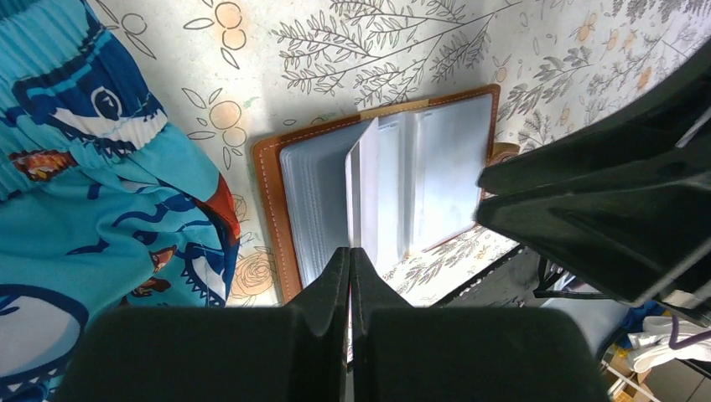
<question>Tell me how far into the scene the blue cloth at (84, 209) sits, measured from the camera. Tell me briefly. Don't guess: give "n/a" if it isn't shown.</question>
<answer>11.1 centimeters, roughly.</answer>
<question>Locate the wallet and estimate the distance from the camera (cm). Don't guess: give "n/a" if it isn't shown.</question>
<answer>(314, 201), 17.7 centimeters</answer>
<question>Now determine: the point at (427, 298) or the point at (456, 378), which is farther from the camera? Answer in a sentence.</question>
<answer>That's the point at (427, 298).</answer>
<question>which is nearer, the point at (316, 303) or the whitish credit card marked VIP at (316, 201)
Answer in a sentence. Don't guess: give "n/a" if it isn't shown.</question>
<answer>n/a</answer>
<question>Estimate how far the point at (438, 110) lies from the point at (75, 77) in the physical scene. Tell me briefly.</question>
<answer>approx 16.2 centimeters</answer>
